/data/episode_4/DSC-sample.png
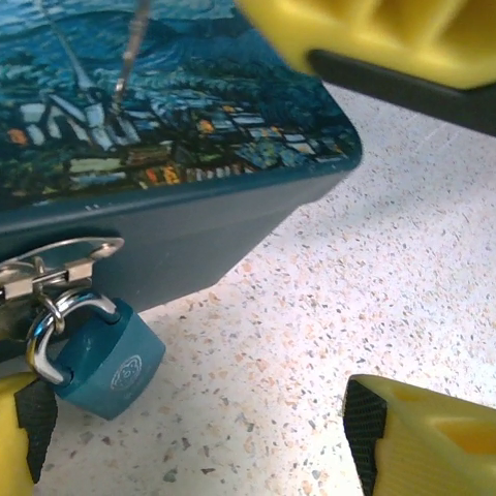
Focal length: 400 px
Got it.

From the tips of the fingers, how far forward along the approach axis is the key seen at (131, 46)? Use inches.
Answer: 1 inch
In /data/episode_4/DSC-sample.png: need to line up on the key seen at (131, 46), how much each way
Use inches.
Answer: left 1 inch and up 3 inches
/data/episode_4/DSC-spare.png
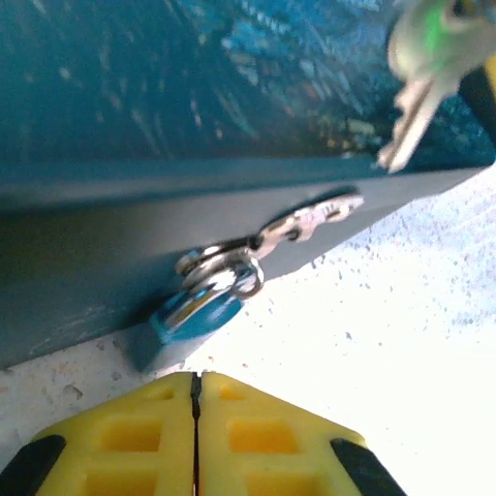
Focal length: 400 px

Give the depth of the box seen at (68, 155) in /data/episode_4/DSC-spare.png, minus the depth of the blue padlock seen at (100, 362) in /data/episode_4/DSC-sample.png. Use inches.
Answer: -2 inches
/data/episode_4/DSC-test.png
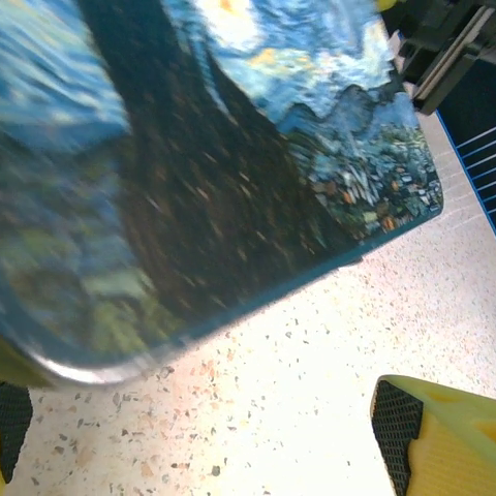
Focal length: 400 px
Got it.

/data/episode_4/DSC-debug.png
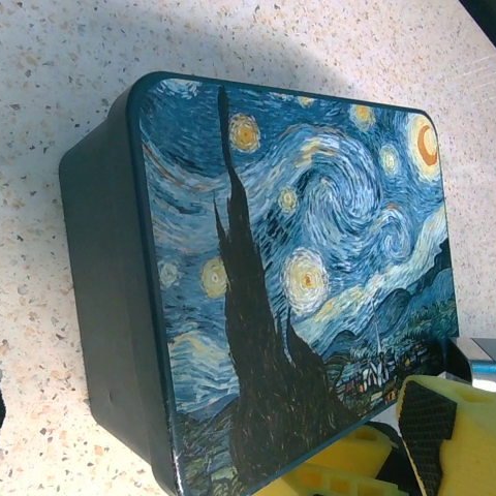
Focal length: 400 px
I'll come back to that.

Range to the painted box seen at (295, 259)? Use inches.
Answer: 5 inches
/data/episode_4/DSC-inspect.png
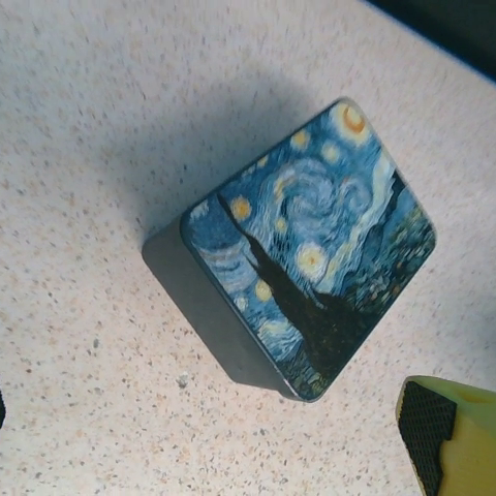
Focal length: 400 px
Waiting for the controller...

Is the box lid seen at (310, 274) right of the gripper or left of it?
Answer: right
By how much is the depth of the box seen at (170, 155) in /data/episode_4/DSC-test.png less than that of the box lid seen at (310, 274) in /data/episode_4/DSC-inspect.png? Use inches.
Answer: 7 inches
